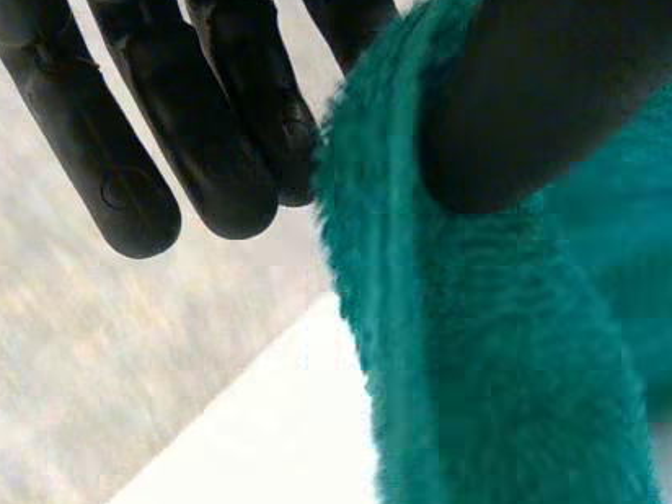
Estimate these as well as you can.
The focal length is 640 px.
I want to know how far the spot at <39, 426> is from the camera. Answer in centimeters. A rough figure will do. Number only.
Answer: 63
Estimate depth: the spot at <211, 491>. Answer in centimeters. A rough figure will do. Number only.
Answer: 56
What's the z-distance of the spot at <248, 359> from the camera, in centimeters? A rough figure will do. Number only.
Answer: 71
